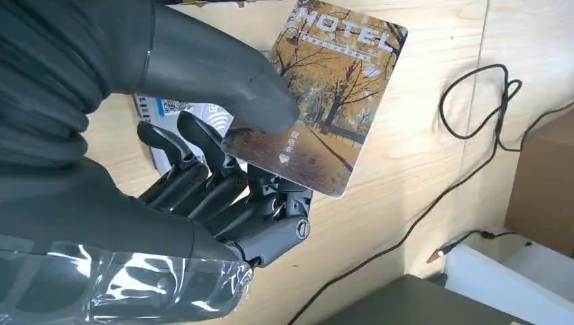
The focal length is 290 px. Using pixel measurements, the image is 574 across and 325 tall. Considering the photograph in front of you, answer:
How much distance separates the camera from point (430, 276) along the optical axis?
1.807ft

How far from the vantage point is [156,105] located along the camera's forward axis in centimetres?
21.0

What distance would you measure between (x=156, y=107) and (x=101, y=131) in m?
0.052

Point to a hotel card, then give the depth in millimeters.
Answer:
(324, 101), 127 millimeters

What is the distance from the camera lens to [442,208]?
0.493m

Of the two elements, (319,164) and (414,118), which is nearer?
(319,164)

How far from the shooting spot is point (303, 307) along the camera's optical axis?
399 millimetres

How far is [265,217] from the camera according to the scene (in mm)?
128

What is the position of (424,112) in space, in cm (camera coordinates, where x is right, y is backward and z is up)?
(18.0, -38.4, 6.8)

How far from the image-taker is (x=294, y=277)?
0.372 metres

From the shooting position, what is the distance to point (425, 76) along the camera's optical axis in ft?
1.180

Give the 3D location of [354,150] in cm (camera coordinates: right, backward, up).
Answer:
(2.8, -12.3, 0.6)

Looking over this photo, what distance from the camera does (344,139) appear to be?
0.406ft

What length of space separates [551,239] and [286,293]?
528 millimetres

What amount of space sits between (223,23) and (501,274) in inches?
21.48

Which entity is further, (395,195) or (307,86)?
(395,195)

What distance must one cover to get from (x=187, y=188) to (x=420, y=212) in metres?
0.412

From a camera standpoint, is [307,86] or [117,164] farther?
[117,164]
